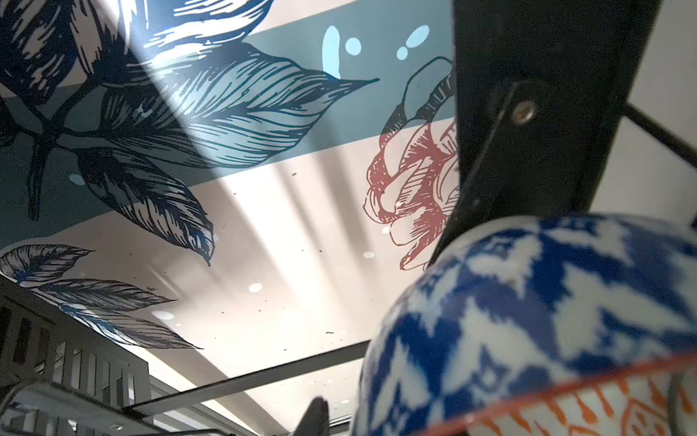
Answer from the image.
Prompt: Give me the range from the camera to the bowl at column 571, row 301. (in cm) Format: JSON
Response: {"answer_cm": 4.9}

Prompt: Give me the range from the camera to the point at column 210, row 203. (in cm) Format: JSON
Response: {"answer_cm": 28.7}

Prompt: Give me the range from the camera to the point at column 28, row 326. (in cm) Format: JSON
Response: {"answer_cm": 24.6}

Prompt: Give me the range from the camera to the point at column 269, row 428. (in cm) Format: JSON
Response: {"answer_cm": 62.4}

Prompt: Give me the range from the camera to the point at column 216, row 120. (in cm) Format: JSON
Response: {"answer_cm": 24.1}

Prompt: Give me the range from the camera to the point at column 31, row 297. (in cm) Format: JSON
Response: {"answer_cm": 26.3}

